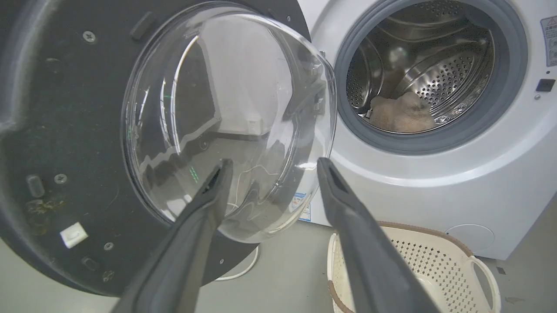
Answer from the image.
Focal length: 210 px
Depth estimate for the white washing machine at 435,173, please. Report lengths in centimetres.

49.8 centimetres.

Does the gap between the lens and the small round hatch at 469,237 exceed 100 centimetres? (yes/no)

No.

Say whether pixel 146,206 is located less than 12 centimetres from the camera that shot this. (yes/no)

No.

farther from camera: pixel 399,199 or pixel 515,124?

Pixel 399,199.

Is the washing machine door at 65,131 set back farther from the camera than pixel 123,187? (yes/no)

No.

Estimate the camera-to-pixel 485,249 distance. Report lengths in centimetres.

53.3 centimetres.

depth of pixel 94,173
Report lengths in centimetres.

17.8 centimetres.

